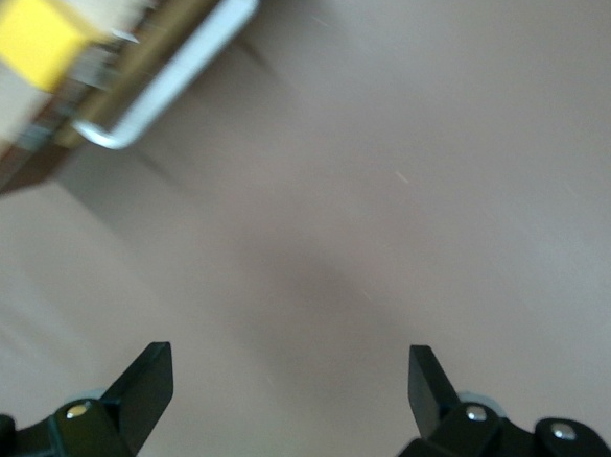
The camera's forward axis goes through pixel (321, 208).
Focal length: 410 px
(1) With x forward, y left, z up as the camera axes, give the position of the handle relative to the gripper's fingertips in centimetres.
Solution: 12.2, 4.8, 20.5
